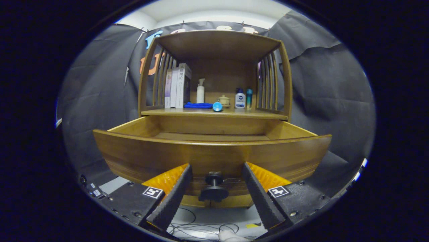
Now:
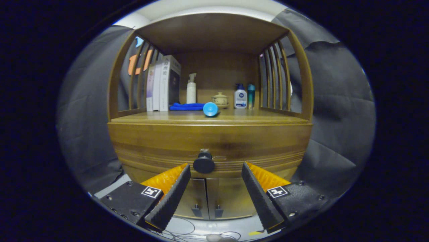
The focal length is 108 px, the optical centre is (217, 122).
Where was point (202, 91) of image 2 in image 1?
[209, 94]
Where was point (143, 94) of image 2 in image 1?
[162, 94]
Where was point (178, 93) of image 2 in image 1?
[189, 94]
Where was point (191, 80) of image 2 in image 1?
[201, 84]
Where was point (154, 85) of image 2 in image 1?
[172, 87]
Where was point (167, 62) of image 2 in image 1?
[182, 69]
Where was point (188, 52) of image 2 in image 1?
[197, 59]
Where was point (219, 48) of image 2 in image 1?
[223, 57]
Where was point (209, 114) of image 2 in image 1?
[216, 110]
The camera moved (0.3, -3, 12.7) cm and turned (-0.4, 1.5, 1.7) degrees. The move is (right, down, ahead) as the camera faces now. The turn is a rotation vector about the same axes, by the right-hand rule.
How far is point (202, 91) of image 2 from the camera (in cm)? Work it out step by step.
Match in image 1: (209, 94)
Lens distortion: too large to triangulate
Depth ≈ 53.5 cm
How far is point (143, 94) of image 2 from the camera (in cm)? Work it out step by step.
Match in image 1: (162, 94)
Lens distortion: too large to triangulate
Depth ≈ 36.1 cm
